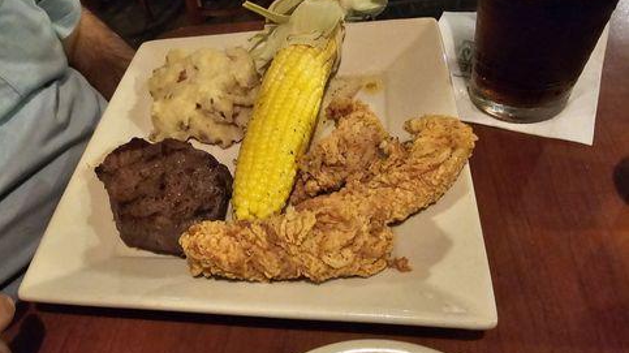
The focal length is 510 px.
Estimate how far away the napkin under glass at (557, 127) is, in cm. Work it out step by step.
Edges: (440, 36), (608, 36)
Physical span ≈ 12.1 cm
Span in pixels = 608 - 440 = 168 px
Distance = focal length × physical span / span in pixels = 510 × 12.1 / 168 = 36.7 cm
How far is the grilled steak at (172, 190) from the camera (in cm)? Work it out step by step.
Edges: (95, 175), (231, 175)
Physical span ≈ 8.9 cm
Span in pixels = 231 - 95 = 136 px
Distance = focal length × physical span / span in pixels = 510 × 8.9 / 136 = 33.4 cm
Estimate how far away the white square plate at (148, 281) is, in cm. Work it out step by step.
Edges: (18, 290), (498, 320)
Physical span ≈ 27.9 cm
Span in pixels = √((498 - 18)² + (320 - 290)²) = 481 px
Distance = focal length × physical span / span in pixels = 510 × 27.9 / 481 = 29.6 cm
